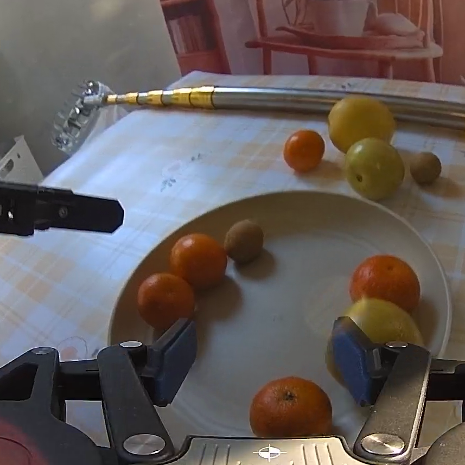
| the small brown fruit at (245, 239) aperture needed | 0.029 m. |
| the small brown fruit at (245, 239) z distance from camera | 0.274 m. |
